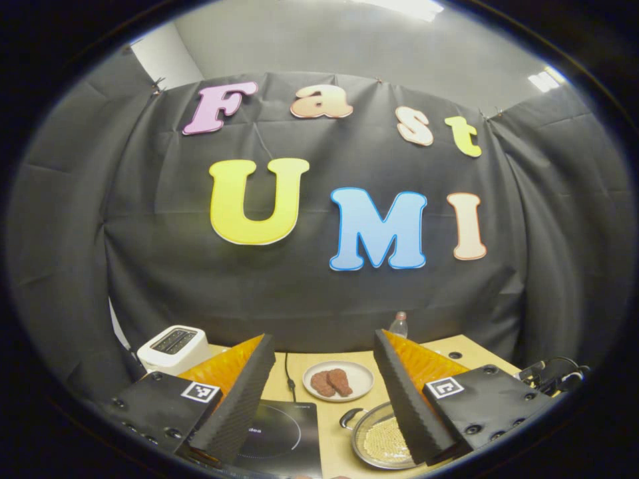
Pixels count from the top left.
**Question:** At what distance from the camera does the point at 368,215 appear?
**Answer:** 61.5 centimetres

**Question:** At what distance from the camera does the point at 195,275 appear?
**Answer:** 57.8 centimetres

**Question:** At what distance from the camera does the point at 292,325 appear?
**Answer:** 62.2 centimetres

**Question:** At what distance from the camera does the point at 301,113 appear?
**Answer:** 65.5 centimetres

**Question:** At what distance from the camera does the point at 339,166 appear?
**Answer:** 62.9 centimetres

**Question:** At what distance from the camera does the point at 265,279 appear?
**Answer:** 59.7 centimetres

